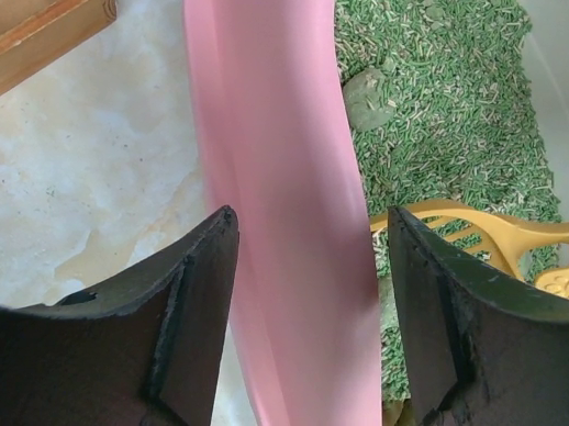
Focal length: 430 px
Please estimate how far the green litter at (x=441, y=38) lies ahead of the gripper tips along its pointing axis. 17.4 cm
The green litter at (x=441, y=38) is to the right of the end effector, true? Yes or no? Yes
